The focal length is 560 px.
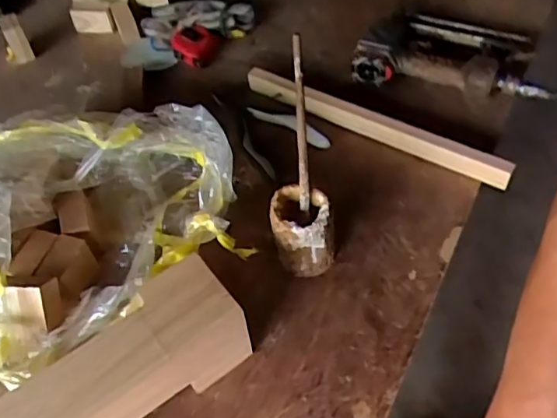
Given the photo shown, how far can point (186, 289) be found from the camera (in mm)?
528

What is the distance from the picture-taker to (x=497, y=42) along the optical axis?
78.3 centimetres

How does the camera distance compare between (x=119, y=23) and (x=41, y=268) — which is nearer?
(x=41, y=268)

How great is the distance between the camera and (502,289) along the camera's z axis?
131.3 centimetres

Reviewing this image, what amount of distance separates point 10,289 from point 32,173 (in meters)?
0.132

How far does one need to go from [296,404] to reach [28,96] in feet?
2.127

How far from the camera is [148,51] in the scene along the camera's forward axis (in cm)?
86.1

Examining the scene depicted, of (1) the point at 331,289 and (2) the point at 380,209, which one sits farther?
(2) the point at 380,209

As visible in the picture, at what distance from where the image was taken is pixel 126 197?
2.280 feet

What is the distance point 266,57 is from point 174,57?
0.477 feet

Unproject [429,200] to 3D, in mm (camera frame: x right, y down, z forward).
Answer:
(184, -10, 683)

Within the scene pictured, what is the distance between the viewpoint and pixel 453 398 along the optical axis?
1246mm

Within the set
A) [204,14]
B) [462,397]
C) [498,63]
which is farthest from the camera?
[462,397]

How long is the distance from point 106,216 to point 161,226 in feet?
0.240

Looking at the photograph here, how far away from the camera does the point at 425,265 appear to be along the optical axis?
25.07 inches

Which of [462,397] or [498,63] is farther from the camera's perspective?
[462,397]

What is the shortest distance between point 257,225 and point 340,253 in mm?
104

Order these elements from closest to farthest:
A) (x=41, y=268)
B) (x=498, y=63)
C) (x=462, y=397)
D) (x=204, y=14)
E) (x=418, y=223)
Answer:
(x=41, y=268) < (x=418, y=223) < (x=498, y=63) < (x=204, y=14) < (x=462, y=397)

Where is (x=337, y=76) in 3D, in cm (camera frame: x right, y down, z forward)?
(8.7, -19.5, 82.9)

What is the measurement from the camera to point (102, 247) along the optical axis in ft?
2.213

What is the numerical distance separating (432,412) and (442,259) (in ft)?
2.362

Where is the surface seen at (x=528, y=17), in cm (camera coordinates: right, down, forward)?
(38.1, -29.1, 85.9)

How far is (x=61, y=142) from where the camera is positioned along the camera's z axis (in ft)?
2.076
